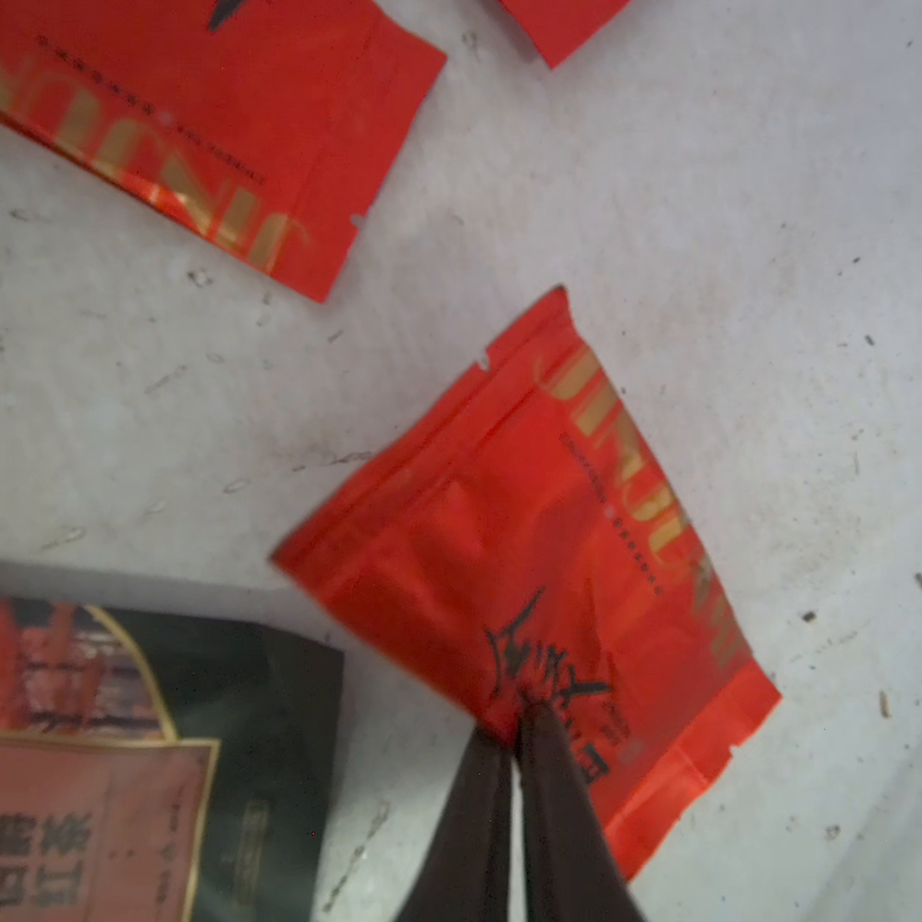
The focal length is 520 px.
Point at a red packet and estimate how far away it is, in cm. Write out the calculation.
Location: (526, 512)
Edges: (415, 423), (755, 731)
Size in the image = √((755 − 415)² + (731 − 423)²) = 459 px
Physical size ≈ 10.3 cm
Depth = focal length × physical size / size in the image = 520 × 10.3 / 459 = 11.7 cm
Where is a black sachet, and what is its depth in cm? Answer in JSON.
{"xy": [253, 720], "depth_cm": 9.6}
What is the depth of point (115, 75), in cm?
8.8
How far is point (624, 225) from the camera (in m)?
0.12
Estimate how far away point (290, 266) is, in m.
0.10
